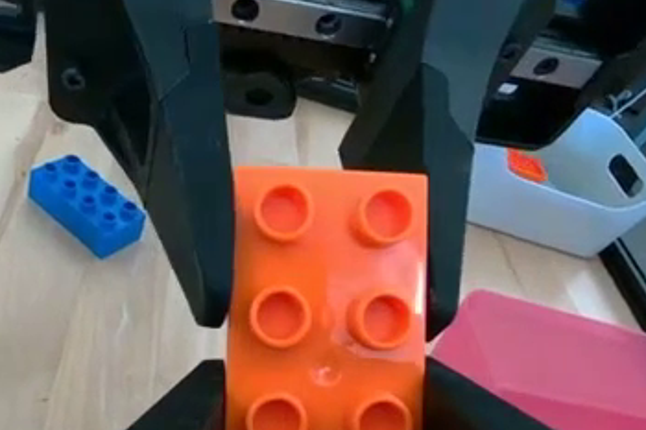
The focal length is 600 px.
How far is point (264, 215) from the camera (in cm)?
9.6
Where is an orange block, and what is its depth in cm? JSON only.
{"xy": [329, 288], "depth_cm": 9.5}
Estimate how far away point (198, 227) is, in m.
0.087
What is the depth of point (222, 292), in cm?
8.9
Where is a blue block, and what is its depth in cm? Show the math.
Pixel: (82, 202)
Edges: (42, 167), (130, 243)
Size in pixels = sqrt((130 - 42)**2 + (243 - 167)**2) = 116 px
Physical size ~ 6.3 cm
Distance from the camera = focal length * physical size / size in pixels = 600 * 6.3 / 116 = 32.6 cm
